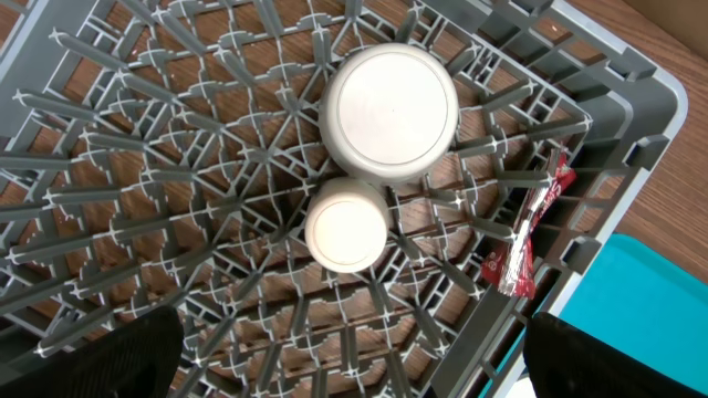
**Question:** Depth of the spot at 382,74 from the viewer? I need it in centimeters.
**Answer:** about 25.5 centimeters

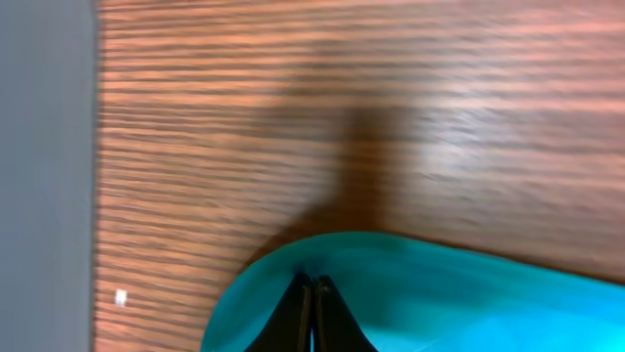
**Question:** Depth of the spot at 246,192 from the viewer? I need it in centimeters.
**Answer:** about 10.6 centimeters

